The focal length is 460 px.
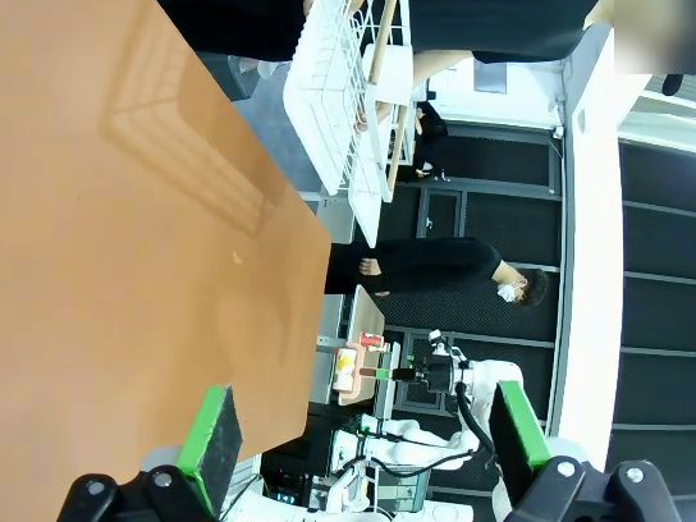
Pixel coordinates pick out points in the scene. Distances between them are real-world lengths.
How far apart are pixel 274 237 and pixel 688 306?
3.497 m

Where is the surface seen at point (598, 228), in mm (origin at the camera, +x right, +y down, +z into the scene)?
(1926, -257, 3218)

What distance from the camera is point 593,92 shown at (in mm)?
3002

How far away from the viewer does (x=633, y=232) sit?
317.8 cm

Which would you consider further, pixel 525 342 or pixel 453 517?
pixel 525 342

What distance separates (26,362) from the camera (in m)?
0.342

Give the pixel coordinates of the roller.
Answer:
[348, 370]

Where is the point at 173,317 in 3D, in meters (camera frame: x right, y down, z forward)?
(-0.236, 0.076, 0.595)

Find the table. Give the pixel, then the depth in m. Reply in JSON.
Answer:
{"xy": [77, 273], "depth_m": 0.407}

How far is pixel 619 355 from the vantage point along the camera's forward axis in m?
2.993

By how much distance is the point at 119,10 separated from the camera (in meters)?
0.403

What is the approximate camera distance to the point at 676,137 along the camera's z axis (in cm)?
319.2

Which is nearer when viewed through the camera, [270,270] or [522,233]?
[270,270]

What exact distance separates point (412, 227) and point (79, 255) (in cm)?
337.1

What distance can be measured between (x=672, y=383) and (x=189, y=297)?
3604 mm

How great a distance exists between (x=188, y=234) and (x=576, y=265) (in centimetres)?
322.7

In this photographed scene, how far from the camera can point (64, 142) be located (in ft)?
1.211

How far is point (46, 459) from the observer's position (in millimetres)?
358

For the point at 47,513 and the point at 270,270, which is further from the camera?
the point at 270,270
